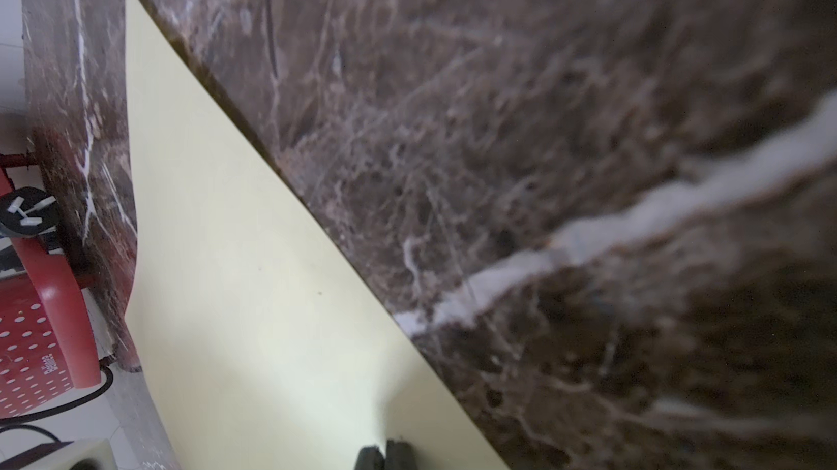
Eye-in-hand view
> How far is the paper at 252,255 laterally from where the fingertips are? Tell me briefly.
4.3 cm to the left, roughly.
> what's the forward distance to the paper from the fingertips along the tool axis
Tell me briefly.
About 3.7 cm.
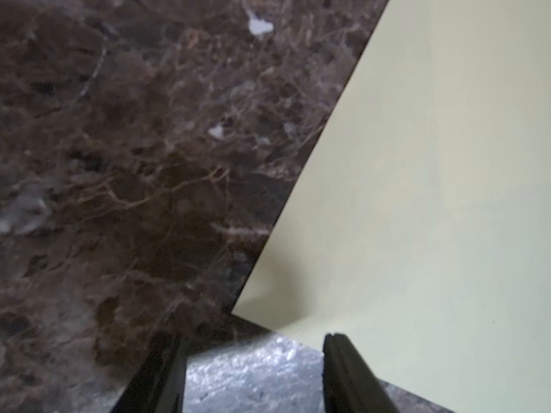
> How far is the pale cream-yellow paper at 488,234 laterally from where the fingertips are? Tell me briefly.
8.9 cm to the right, roughly.
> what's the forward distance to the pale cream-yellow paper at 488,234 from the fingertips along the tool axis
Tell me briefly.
About 3.6 cm.
